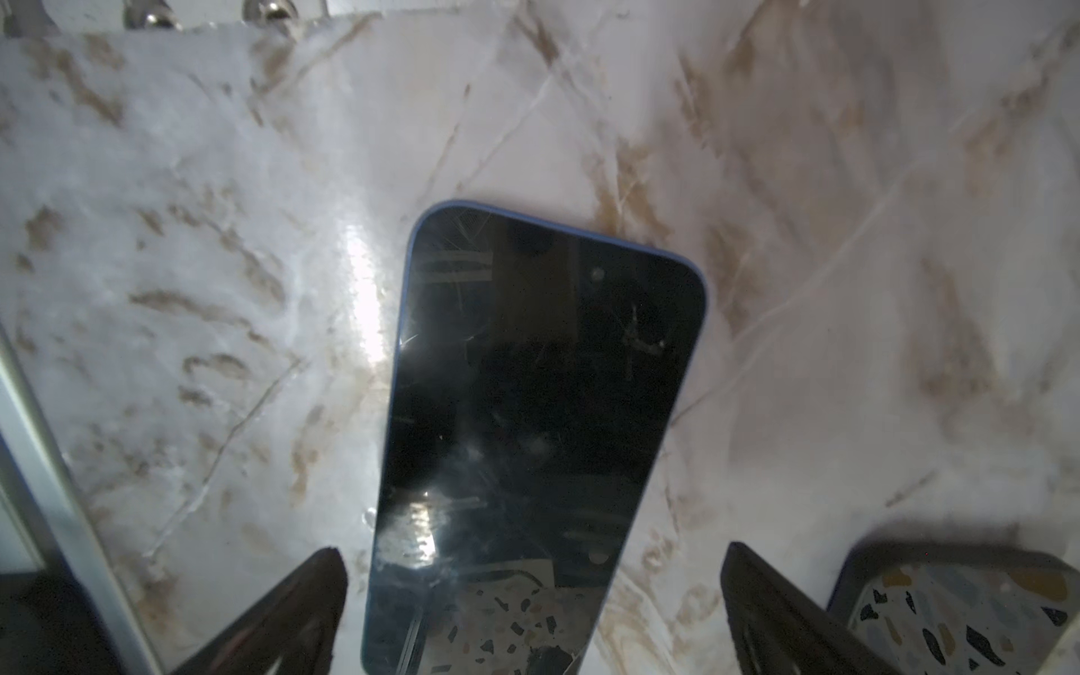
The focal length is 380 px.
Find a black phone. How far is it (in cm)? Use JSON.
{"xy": [549, 329], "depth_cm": 9.3}
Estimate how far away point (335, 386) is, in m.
0.104
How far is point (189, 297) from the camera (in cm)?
9.6
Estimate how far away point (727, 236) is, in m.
0.096
